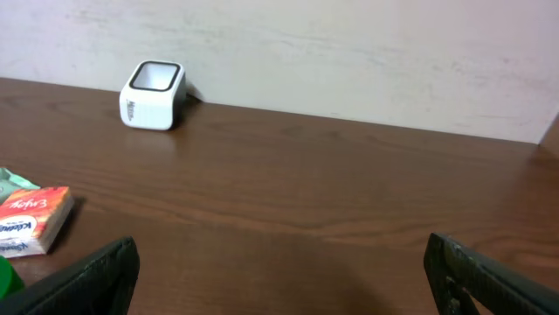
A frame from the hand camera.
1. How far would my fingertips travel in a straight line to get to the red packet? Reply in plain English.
About 29.0 cm from the red packet.
